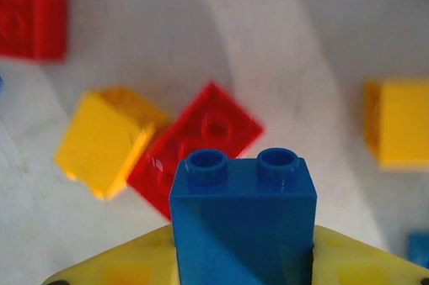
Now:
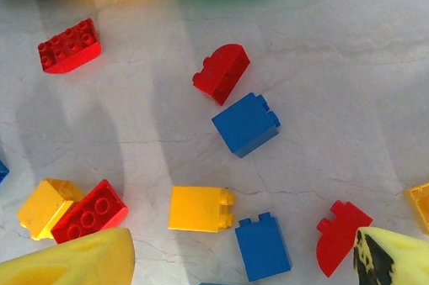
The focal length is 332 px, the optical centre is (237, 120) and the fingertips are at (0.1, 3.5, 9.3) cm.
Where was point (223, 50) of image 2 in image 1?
out of view
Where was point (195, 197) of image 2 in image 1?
out of view
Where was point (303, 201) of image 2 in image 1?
out of view
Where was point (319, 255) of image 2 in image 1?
out of view
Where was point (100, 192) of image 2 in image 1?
[207, 106]
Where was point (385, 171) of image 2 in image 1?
out of view
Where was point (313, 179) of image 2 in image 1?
out of view
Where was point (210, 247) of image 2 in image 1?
[417, 176]
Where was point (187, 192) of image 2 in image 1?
[418, 97]
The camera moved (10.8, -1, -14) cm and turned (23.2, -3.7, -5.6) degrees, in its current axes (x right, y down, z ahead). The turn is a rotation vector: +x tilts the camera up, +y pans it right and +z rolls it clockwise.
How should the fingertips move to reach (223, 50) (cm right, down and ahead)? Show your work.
Same point in image 1: out of view, so can't triangulate
Depth ~ 26.9 cm
Right of the camera = (x - centre x) * depth / focal length = (223 - 237) * 26.9 / 332 = -1.1 cm
Down from the camera = (y - centre y) * depth / focal length = (50 - 120) * 26.9 / 332 = -5.7 cm
From the fingertips = (right, down, depth) - fingertips = (-1.1, -5.7, 26.9) - (0.1, 3.5, 9.3) = (-1.2, -9.2, 17.6) cm
Would the fingertips close on that exact spot? no
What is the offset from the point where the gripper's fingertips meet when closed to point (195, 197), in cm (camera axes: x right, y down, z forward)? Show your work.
Same point in image 1: out of view, so can't triangulate
Depth ~ 24.4 cm
Right of the camera = (x - centre x) * depth / focal length = (195 - 237) * 24.4 / 332 = -3.1 cm
Down from the camera = (y - centre y) * depth / focal length = (197 - 120) * 24.4 / 332 = 5.7 cm
From the fingertips = (right, down, depth) - fingertips = (-3.1, 5.7, 24.4) - (0.1, 3.5, 9.3) = (-3.2, 2.2, 15.1) cm
Would the fingertips close on that exact spot? no
